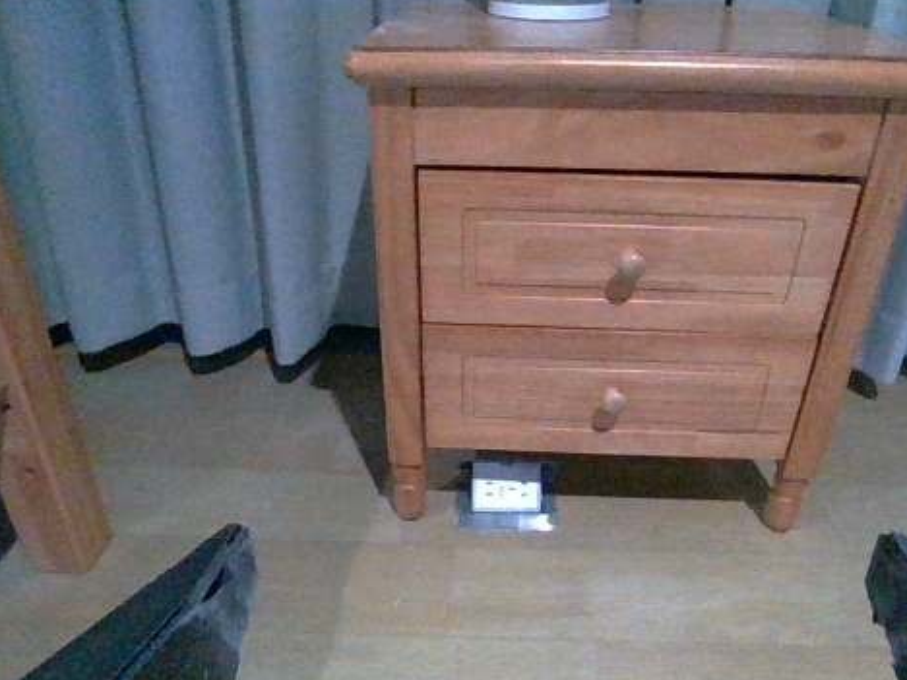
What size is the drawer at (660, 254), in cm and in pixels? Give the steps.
Physical span: about 36.0 cm
Edges: (421, 246), (837, 260)
Span in pixels = sqrt((837 - 421)^2 + (260 - 246)^2) = 416 px
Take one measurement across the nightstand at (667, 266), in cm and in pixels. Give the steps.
Physical span: about 43.5 cm
Edges: (378, 257), (880, 273)
Span in pixels = sqrt((880 - 378)^2 + (273 - 257)^2) = 502 px
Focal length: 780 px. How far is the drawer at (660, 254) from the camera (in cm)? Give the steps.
Depth = focal length * physical span / span in pixels = 780 * 36.0 / 416 = 67.5 cm
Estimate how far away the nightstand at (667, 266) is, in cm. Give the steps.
Depth = focal length * physical span / span in pixels = 780 * 43.5 / 502 = 67.6 cm
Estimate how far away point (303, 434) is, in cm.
102.9
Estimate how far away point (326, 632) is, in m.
0.745
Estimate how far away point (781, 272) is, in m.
0.672
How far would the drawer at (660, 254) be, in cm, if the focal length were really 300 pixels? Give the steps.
Depth = focal length * physical span / span in pixels = 300 * 36.0 / 416 = 26.0 cm
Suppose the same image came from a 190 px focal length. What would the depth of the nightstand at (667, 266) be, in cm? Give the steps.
Depth = focal length * physical span / span in pixels = 190 * 43.5 / 502 = 16.5 cm
